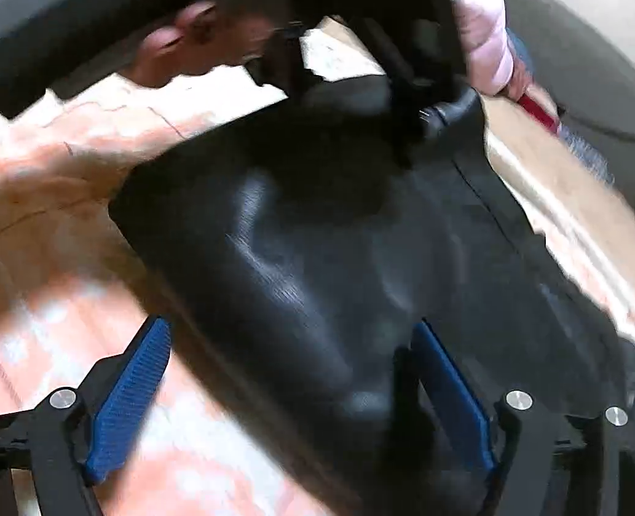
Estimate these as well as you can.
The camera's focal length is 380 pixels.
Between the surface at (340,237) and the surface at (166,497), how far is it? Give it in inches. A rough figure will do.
4 in
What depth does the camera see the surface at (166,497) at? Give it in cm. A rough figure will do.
9 cm
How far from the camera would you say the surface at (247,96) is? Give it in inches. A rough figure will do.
11 in
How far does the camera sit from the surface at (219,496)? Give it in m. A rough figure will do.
0.10 m
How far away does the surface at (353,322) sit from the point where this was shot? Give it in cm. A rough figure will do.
13 cm
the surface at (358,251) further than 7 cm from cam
yep
